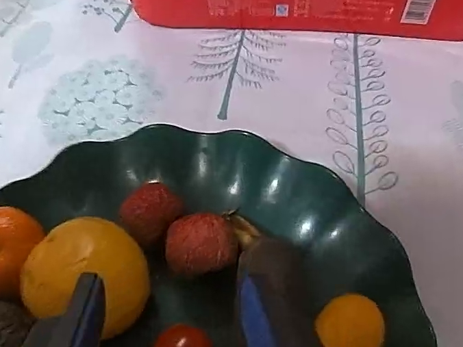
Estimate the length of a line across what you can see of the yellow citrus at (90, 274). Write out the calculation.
Real span: about 5.3 cm
Endpoints: (28, 255), (149, 293)
Span in the image = sqrt((149 - 28)^2 + (293 - 255)^2) = 127 px
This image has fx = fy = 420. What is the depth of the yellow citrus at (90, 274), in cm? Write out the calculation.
Distance from the camera = focal length * real span / span in the image = 420 * 5.3 / 127 = 17.5 cm
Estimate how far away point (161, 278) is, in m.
0.197
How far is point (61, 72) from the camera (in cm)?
30.0
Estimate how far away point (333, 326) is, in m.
0.147
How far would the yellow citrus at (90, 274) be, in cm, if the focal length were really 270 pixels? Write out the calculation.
Distance from the camera = focal length * real span / span in the image = 270 * 5.3 / 127 = 11.3 cm
